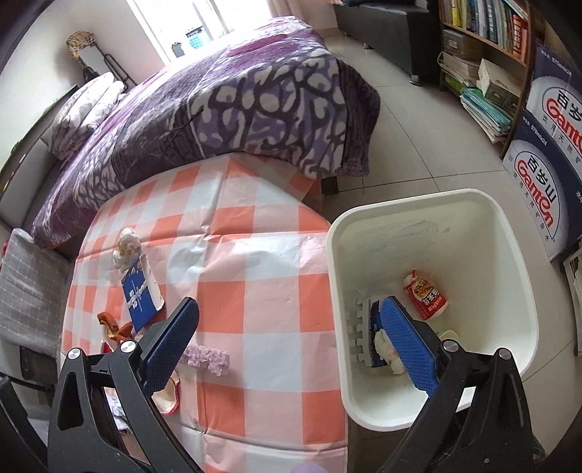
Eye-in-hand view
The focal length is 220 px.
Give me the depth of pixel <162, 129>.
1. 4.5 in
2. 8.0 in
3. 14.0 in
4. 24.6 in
3
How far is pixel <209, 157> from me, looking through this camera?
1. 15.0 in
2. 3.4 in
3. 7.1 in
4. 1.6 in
1
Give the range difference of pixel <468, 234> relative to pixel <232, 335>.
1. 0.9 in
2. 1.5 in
2
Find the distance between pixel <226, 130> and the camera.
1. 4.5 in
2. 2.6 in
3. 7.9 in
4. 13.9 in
4
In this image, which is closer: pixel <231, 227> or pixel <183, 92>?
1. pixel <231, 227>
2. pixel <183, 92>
1
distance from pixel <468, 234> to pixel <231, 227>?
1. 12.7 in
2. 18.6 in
1
